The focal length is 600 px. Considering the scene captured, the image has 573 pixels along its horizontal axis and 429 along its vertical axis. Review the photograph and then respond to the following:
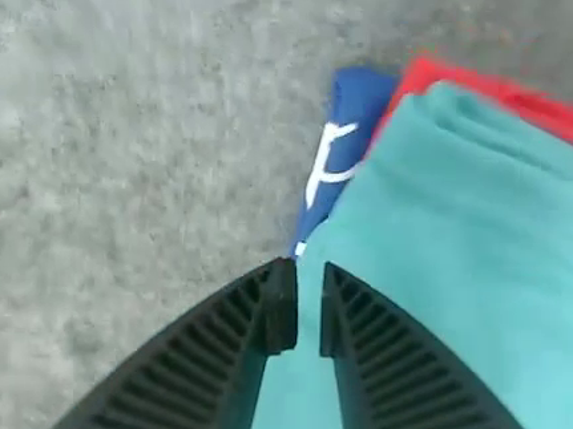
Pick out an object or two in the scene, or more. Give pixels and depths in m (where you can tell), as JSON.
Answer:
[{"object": "folded teal shirt", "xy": [541, 315]}, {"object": "blue shirt", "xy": [354, 116], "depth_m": 0.171}]

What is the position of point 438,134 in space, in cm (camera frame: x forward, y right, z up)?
(14.8, 3.8, 2.0)

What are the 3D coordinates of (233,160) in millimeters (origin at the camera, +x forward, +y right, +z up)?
(189, -17, 17)

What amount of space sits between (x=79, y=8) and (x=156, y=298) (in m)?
0.091

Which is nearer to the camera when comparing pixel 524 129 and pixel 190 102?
pixel 524 129

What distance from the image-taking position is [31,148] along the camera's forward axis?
0.614 feet

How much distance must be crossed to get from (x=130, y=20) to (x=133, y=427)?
128 mm

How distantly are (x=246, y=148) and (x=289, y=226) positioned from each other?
0.094 ft

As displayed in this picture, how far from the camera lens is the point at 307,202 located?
0.187 m

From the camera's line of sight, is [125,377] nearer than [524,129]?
Yes

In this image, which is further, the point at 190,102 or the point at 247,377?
the point at 190,102

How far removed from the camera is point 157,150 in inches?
7.39

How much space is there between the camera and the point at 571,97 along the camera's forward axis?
0.610 ft

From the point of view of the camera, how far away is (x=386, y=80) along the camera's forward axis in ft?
0.567

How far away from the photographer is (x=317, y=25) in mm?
179

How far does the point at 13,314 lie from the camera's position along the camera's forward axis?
19.9cm

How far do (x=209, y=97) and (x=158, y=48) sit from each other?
0.067 ft

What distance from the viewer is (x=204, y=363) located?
101mm
